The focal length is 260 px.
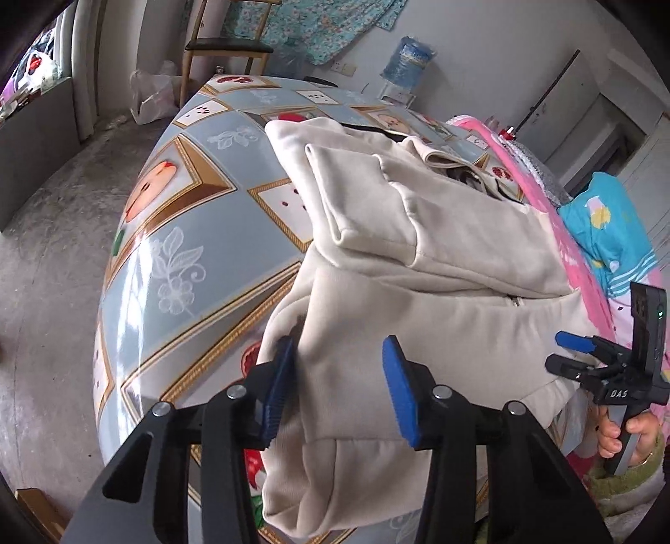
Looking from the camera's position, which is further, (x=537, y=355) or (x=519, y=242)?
(x=519, y=242)

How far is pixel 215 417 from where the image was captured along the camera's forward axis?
0.206 feet

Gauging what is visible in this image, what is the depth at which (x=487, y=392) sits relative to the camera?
0.490 feet

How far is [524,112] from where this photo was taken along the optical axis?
1562mm

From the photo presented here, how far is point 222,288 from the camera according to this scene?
0.13 metres

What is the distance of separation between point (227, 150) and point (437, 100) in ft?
7.14

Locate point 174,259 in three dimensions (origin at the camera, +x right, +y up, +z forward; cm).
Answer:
(-9.5, 1.3, 13.1)

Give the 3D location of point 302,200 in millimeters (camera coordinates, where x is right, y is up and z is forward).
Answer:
(-26, 64, 195)

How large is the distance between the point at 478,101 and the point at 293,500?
2.57 metres

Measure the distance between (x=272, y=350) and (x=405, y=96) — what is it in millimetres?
1915

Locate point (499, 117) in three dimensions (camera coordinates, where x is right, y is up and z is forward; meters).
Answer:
(1.552, 1.545, 1.680)

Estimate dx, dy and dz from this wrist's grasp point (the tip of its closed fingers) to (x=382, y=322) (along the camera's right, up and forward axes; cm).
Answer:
(2.7, 1.2, 1.2)

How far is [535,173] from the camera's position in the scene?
2.154 ft

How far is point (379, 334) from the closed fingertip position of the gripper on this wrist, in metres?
0.03

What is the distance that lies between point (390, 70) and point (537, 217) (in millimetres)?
1606

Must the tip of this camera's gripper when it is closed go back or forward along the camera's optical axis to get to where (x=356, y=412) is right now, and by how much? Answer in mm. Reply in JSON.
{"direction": "back", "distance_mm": 21}

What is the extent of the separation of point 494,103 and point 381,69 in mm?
1116

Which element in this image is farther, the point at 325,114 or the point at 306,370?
the point at 325,114

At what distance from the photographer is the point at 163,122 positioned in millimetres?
877

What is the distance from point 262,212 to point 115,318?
123 millimetres

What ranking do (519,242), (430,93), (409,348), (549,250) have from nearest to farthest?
(409,348)
(519,242)
(549,250)
(430,93)

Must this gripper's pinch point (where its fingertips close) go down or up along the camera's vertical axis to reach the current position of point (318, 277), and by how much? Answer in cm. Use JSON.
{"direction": "up", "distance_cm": 3.7}

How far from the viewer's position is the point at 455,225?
22.1 cm

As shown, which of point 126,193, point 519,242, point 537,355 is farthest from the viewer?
point 126,193

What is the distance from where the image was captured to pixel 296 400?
107 millimetres

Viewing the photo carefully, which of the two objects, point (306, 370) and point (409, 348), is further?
point (409, 348)

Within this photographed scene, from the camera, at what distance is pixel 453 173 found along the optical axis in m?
0.32
